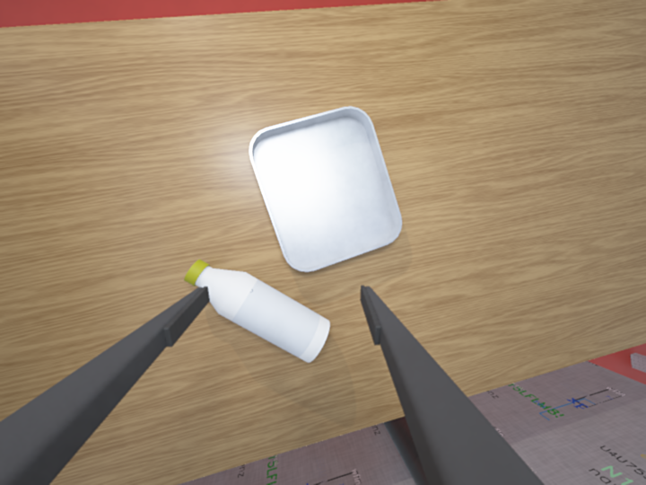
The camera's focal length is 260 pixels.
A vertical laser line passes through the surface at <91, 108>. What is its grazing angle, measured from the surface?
approx. 90 degrees
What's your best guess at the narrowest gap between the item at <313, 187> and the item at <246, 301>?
approx. 35 mm
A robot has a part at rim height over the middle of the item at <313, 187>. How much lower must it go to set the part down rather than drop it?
approx. 22 mm
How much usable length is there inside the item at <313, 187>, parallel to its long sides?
approx. 184 mm
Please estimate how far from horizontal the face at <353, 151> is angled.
approx. 0 degrees
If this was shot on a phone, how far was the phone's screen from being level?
approx. 8 degrees
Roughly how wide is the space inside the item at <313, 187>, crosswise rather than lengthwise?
approx. 161 mm
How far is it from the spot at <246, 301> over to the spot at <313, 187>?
approx. 172 mm
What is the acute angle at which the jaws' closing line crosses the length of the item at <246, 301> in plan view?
approx. 32 degrees
